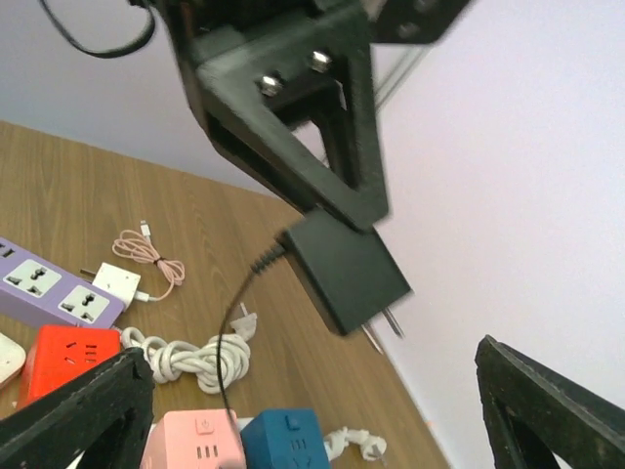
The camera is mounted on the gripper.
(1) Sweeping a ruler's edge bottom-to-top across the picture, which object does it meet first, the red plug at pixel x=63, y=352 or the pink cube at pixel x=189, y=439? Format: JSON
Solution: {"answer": "the pink cube"}
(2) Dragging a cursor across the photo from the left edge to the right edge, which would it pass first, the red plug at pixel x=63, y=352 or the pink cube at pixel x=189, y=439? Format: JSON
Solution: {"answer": "the red plug"}
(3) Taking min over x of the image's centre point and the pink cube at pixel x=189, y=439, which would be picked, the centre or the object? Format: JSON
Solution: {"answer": "the object"}
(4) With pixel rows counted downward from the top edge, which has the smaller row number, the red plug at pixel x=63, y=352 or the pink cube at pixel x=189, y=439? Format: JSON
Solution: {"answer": "the red plug"}
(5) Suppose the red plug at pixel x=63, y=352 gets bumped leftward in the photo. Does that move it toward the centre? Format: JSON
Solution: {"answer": "no"}
